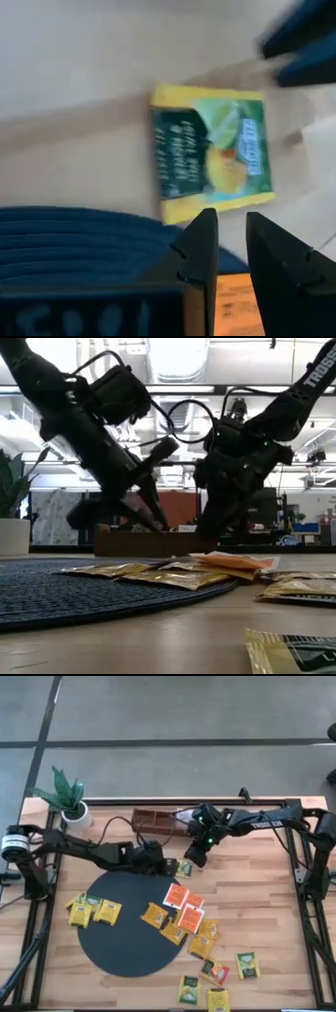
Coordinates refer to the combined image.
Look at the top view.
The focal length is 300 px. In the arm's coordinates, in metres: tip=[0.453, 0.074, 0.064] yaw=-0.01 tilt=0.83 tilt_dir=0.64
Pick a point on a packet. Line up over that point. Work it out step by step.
Packet: at (210, 153)
Spot straight below the gripper: (168, 219)
Error right in the picture: about 0.022 m
Error up in the picture: about 0.033 m
Picture right, in the arm's axes = (cos(yaw), sin(yaw)) = (cos(-0.01), sin(-0.01)) = (1.000, -0.010)
Picture up, in the arm's axes = (-sin(yaw), cos(yaw)) = (0.010, 1.000)
Move = error right * picture right + error up * picture up = 0.022 * (1.000, -0.010) + 0.033 * (0.010, 1.000) = (0.022, 0.033) m
New position = tip + move = (0.453, 0.074) + (0.022, 0.033) = (0.475, 0.107) m
Distance to move = sqrt(0.022^2 + 0.033^2) = 0.040 m
Lined up before moving (within 0.02 m)? 0.040 >= 0.02, so no
